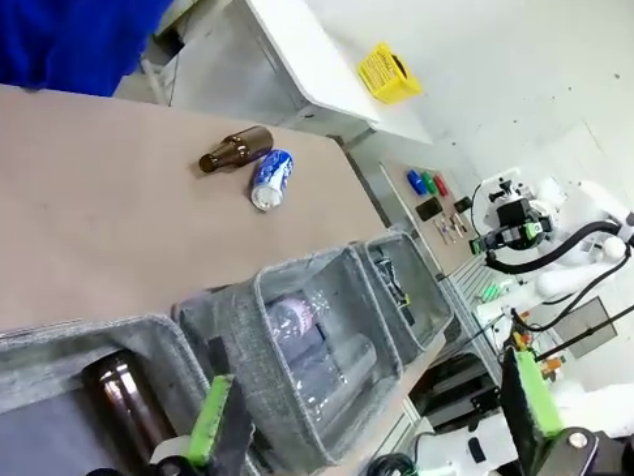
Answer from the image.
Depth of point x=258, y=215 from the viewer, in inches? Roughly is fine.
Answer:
30 in.
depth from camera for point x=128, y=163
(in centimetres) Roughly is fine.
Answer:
57 cm.
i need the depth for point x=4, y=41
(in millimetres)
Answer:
424 mm.
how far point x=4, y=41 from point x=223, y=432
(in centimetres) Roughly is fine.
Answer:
53 cm.
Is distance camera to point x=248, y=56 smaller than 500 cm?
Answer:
Yes.
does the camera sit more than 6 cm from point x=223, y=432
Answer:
Yes.
